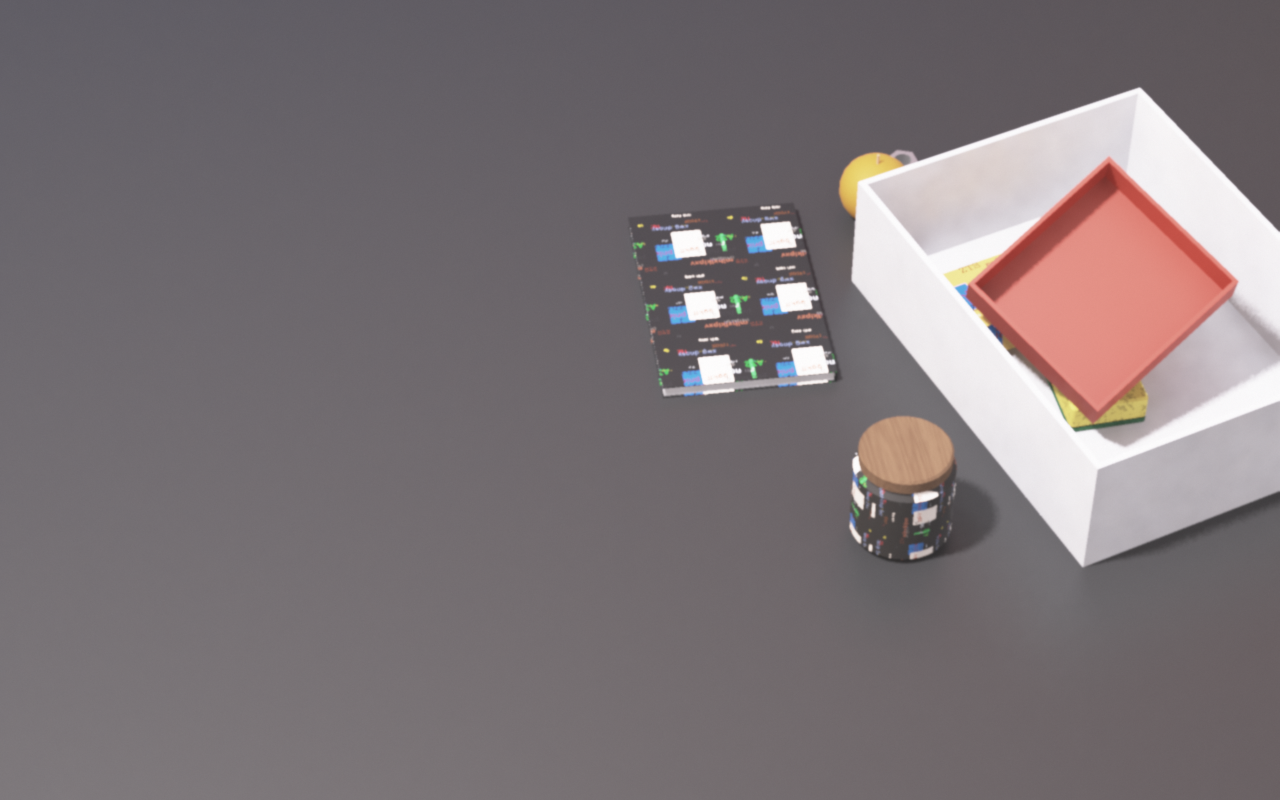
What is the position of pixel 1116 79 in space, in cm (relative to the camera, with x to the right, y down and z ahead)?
(47.3, -31.8, 316.7)

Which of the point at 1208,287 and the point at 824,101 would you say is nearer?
the point at 1208,287

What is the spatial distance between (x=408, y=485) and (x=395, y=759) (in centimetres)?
30.3

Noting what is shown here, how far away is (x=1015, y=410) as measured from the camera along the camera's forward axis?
272.6 centimetres

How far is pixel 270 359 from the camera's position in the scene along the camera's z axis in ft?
9.453

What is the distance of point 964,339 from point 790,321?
0.193 metres

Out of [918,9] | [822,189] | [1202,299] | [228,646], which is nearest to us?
[228,646]

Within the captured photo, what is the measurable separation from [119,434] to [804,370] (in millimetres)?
610

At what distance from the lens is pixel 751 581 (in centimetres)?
269.2

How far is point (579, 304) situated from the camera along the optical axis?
293.4 cm

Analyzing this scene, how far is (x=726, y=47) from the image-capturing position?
3.202 m

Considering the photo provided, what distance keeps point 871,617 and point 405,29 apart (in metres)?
0.897

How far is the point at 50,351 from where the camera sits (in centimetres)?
288.8

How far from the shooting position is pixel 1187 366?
2873 mm

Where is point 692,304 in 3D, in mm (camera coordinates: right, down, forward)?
(48, -87, 2915)

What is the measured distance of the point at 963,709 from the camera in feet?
8.508

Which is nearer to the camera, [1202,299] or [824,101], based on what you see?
[1202,299]
